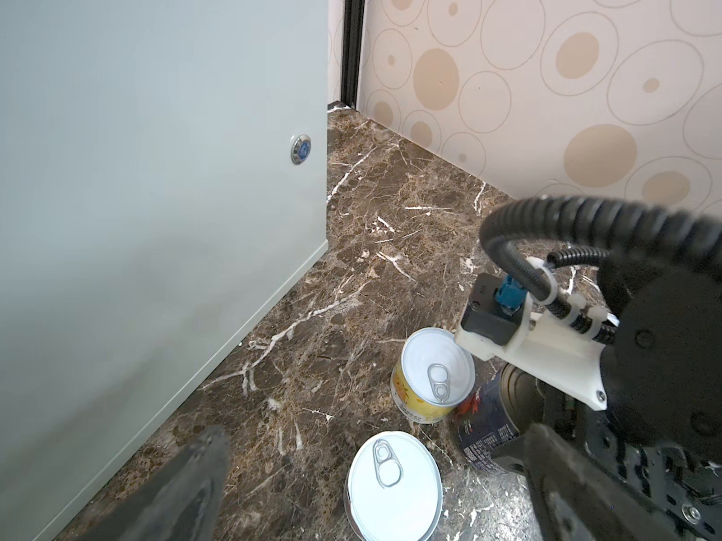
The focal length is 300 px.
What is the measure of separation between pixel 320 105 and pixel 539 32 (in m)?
0.434

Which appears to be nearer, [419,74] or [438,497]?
[438,497]

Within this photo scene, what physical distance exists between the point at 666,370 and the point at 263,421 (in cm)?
31.4

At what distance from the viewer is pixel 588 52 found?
1.461 feet

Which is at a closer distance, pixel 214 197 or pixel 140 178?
pixel 140 178

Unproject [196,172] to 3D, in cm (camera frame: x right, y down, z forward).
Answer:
(-10.8, -6.0, 20.6)

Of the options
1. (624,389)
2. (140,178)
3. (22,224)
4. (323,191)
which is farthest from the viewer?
(323,191)

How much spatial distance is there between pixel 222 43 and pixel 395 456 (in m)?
0.297

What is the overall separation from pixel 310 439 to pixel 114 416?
161mm

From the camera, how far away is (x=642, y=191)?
0.494 metres

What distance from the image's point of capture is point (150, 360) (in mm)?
249

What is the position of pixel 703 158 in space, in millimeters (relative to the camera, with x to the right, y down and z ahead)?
(516, -157, 426)

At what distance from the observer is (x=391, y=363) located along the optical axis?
0.358m

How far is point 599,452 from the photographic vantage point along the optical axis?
0.158 meters

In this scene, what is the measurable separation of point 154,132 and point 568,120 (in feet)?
1.994

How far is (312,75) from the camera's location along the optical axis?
0.255 metres

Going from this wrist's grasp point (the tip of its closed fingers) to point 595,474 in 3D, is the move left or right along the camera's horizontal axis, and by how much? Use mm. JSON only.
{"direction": "right", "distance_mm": 53}

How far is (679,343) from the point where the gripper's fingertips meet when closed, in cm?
10.6

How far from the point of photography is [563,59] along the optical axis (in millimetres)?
470

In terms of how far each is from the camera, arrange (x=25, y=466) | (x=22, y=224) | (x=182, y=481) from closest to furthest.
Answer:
1. (x=182, y=481)
2. (x=22, y=224)
3. (x=25, y=466)

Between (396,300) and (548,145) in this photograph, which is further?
(548,145)

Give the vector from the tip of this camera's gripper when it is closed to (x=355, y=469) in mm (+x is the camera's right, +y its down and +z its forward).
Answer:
(-8, 98, 148)

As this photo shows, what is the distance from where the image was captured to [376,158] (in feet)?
1.950

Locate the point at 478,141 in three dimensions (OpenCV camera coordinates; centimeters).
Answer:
(24.9, -25.6, 62.8)

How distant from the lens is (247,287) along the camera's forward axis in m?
0.318

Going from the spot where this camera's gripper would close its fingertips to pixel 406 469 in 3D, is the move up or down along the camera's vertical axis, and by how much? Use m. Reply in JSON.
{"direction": "down", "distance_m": 0.101}

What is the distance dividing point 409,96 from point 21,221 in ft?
2.243
